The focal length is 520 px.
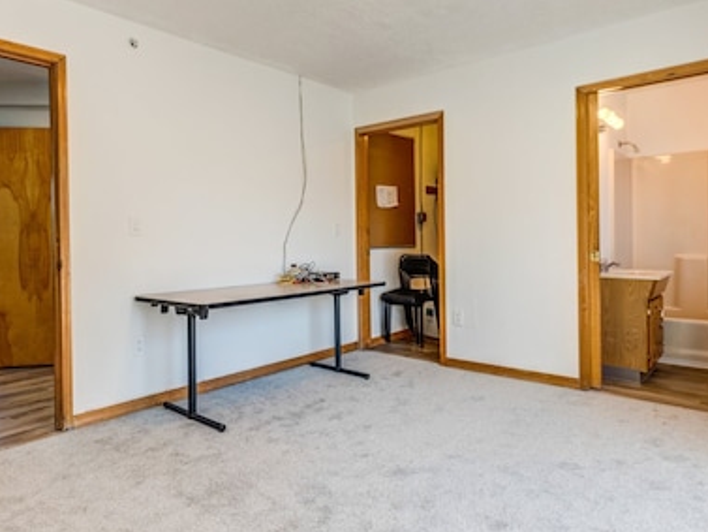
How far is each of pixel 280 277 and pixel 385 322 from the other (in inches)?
60.5

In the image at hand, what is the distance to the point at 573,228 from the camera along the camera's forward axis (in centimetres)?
372

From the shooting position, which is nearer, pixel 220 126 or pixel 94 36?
pixel 94 36

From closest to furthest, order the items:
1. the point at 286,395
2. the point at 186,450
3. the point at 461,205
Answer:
the point at 186,450 < the point at 286,395 < the point at 461,205

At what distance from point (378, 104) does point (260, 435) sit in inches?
125

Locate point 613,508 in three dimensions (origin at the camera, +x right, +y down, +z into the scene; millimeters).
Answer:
(1004, 941, 2119)

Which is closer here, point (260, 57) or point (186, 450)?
point (186, 450)

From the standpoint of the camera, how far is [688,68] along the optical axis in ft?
10.6

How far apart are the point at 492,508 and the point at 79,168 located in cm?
278

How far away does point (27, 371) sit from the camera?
4332 millimetres

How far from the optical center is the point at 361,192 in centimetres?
499

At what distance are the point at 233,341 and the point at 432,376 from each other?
155cm

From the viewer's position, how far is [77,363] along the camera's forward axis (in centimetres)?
299

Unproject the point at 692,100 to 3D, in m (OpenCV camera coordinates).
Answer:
(3.30, -1.63, 5.23)

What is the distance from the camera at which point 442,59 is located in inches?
159

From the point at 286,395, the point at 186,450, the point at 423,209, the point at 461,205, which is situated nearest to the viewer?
the point at 186,450

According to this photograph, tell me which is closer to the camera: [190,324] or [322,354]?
[190,324]

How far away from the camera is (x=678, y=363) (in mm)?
4490

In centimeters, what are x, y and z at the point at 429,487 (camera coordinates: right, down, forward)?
(31, 94, 228)

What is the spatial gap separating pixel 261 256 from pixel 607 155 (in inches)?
134

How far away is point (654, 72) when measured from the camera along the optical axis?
11.0 feet

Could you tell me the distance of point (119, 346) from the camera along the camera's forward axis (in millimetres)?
3189

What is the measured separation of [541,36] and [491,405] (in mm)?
2530
